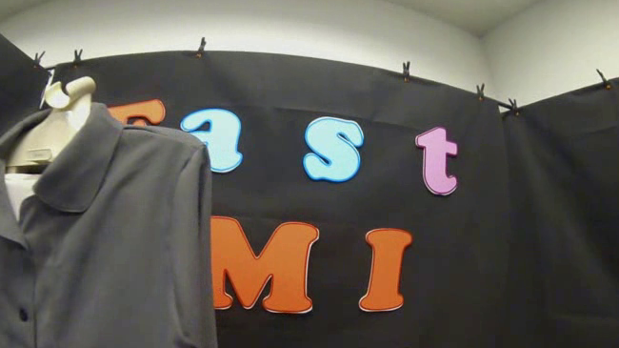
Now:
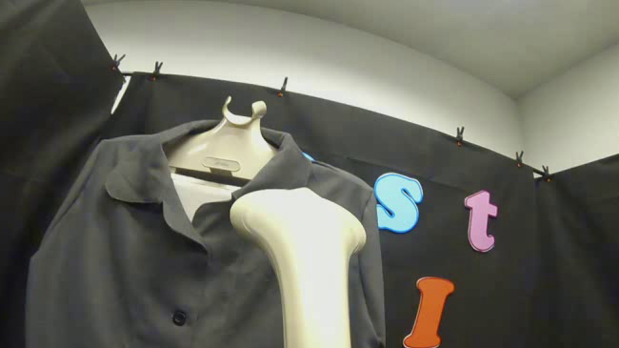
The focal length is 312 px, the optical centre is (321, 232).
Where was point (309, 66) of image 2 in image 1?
[235, 23]
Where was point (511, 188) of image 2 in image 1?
[473, 123]
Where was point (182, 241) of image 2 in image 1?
[8, 242]
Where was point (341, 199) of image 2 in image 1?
[149, 163]
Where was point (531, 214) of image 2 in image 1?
[499, 151]
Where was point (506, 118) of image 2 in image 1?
[467, 54]
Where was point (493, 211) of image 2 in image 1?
[452, 149]
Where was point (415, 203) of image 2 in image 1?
[355, 147]
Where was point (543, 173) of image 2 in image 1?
[510, 106]
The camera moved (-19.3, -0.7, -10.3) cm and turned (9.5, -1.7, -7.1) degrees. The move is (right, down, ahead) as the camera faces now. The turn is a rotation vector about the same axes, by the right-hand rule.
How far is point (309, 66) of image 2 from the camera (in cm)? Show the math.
In image 1: (235, 23)
Lens distortion: too large to triangulate
Estimated depth ≈ 190.0 cm
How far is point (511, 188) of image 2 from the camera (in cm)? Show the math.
In image 1: (473, 123)
Lens distortion: too large to triangulate
Estimated depth ≈ 132.9 cm
